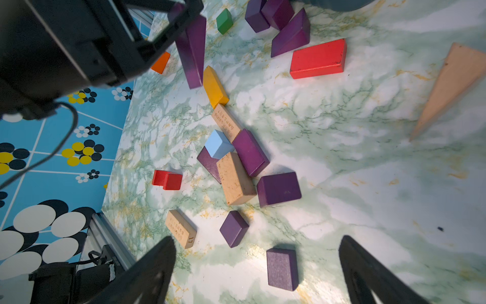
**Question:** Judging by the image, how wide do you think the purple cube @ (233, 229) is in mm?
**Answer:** 31 mm

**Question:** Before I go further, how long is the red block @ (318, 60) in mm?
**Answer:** 60 mm

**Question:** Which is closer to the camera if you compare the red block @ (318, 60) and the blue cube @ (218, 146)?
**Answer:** the red block

